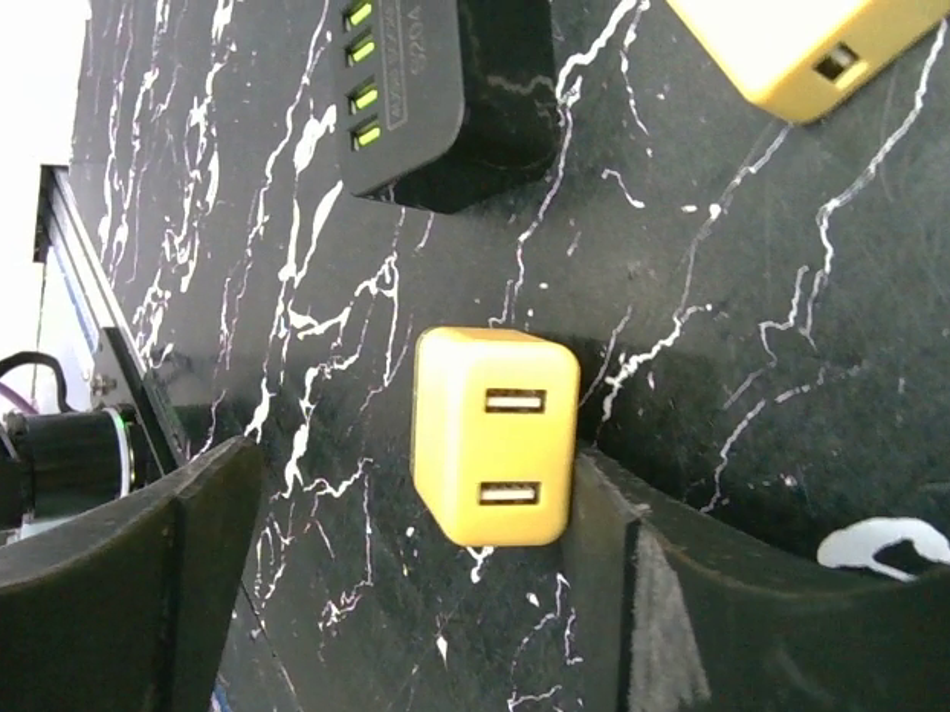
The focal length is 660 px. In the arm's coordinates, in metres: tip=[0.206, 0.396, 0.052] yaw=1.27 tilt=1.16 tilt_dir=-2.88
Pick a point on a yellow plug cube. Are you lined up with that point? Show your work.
Yellow plug cube: at (494, 416)
Spot straight below the gripper: (413, 451)
Error right in the picture: about 0.028 m
Error up in the picture: about 0.009 m
Picture right, in the arm's axes = (cos(yaw), sin(yaw)) = (cos(1.27), sin(1.27)) = (0.296, 0.955)
Picture up, in the arm's axes = (-sin(yaw), cos(yaw)) = (-0.955, 0.296)
Move = error right * picture right + error up * picture up = 0.028 * (0.296, 0.955) + 0.009 * (-0.955, 0.296) = (0.000, 0.029) m
Goal = tip + move = (0.206, 0.396) + (0.000, 0.029) = (0.206, 0.425) m
Length of the move = sqrt(0.000^2 + 0.029^2) = 0.029 m
Lined up (within 0.02 m)? 0.029 >= 0.02, so no
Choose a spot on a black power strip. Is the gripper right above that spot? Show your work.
Black power strip: at (445, 64)
Spot straight below the gripper: (413, 451)
Error right in the picture: about 0.014 m
Error up in the picture: about 0.083 m
Picture right, in the arm's axes = (cos(yaw), sin(yaw)) = (cos(1.27), sin(1.27)) = (0.296, 0.955)
Picture up, in the arm's axes = (-sin(yaw), cos(yaw)) = (-0.955, 0.296)
Move = error right * picture right + error up * picture up = 0.014 * (0.296, 0.955) + 0.083 * (-0.955, 0.296) = (-0.075, 0.038) m
Goal = tip + move = (0.206, 0.396) + (-0.075, 0.038) = (0.131, 0.434) m
Length of the move = sqrt((-0.075)^2 + 0.038^2) = 0.084 m
Lined up (within 0.02 m)? 0.084 >= 0.02, so no
